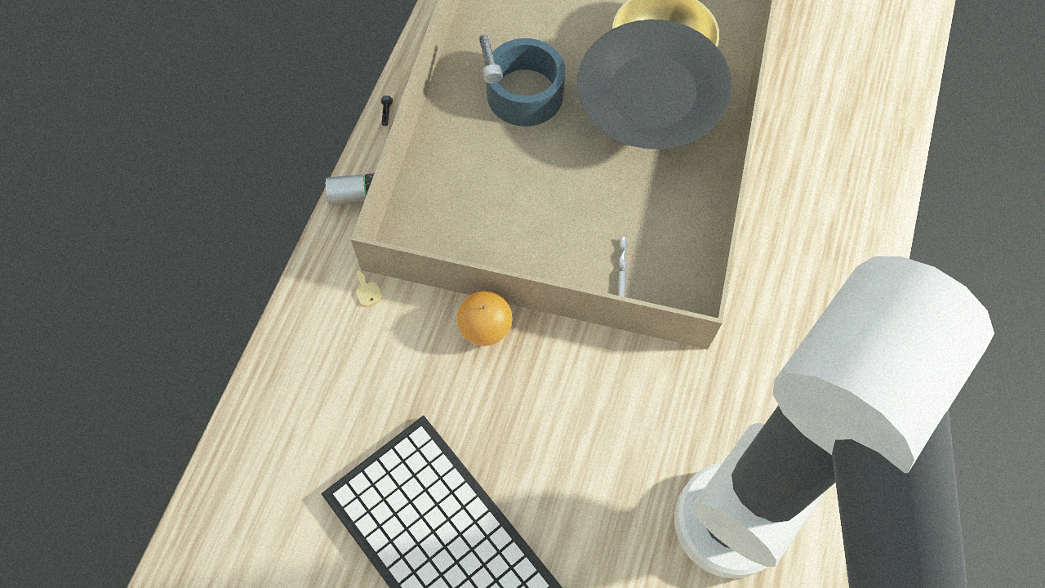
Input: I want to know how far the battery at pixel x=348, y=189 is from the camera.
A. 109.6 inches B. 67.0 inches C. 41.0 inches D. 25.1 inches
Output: C
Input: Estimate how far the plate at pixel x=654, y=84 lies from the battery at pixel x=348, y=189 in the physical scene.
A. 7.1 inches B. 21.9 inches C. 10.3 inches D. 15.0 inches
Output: D
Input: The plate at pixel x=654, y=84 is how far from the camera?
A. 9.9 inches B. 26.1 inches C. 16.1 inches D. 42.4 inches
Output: D
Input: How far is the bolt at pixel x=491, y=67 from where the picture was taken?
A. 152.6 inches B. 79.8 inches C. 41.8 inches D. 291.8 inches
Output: C
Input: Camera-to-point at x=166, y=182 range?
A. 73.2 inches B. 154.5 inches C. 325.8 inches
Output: A
